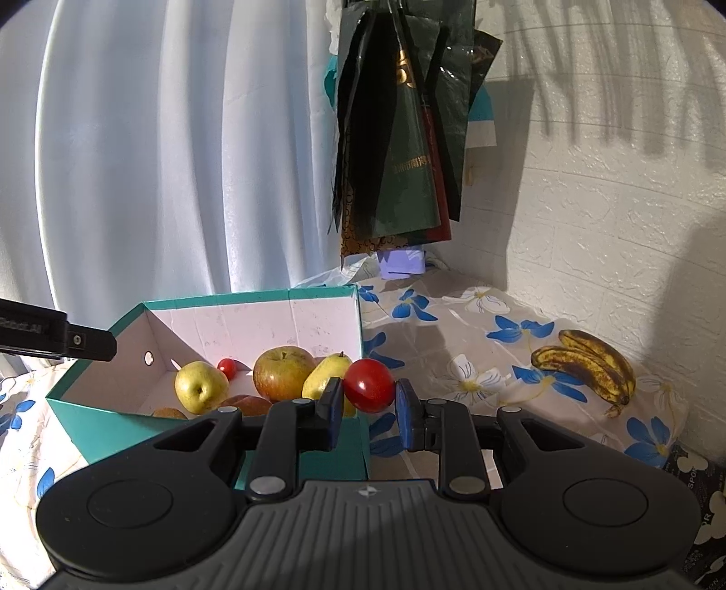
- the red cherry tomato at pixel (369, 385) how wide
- 21 millimetres
